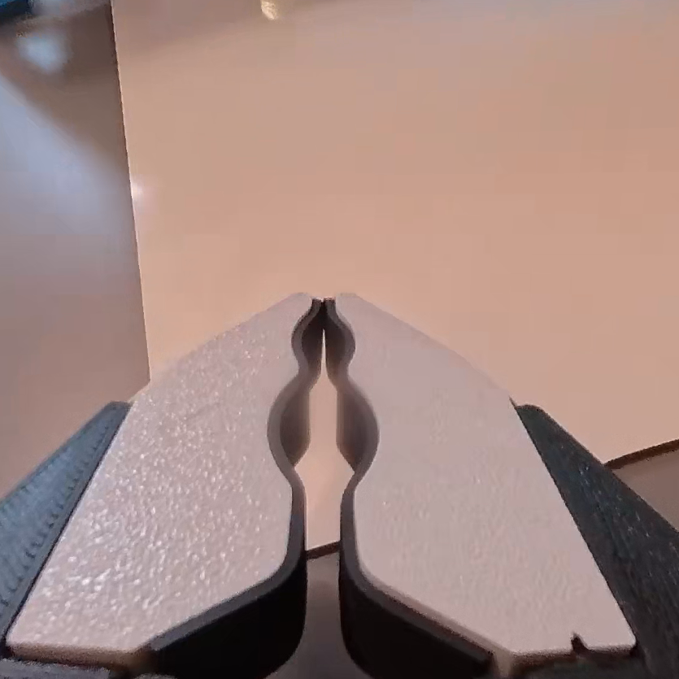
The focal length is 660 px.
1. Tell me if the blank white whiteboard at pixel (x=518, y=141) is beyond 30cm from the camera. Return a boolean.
false
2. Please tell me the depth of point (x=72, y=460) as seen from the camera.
8.5cm
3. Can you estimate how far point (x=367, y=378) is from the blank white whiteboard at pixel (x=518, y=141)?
15.3cm
